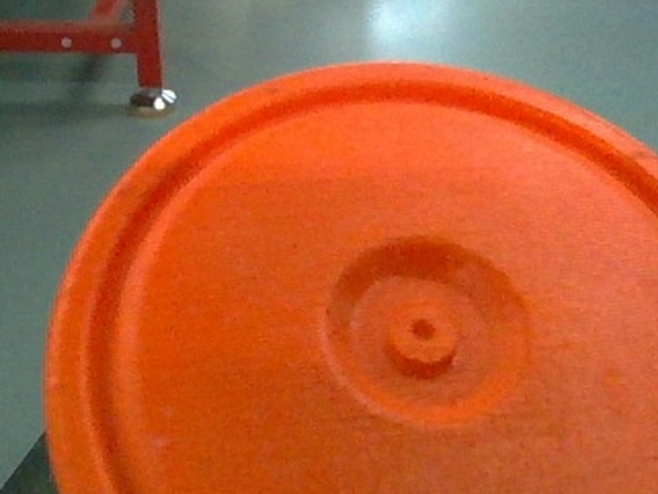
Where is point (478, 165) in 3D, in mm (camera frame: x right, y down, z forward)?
(12, -7, 67)

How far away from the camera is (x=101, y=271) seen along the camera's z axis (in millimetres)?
64

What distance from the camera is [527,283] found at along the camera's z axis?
6.6 cm

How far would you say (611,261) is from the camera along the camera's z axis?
6.6cm

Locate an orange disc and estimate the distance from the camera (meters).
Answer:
[437,361], 0.066 meters

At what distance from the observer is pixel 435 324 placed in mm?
66

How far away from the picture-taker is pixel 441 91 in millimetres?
68

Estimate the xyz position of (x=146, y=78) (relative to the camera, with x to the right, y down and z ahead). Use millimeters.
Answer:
(-311, -286, 1366)

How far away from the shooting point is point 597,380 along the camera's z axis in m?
0.066

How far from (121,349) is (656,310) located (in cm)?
4.1

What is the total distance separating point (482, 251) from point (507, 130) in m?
0.010

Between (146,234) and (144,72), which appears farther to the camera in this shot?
(144,72)

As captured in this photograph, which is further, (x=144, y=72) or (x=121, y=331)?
(x=144, y=72)

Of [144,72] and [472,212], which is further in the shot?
[144,72]

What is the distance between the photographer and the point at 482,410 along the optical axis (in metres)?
0.066

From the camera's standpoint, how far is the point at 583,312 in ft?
0.217

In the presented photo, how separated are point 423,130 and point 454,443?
25 millimetres
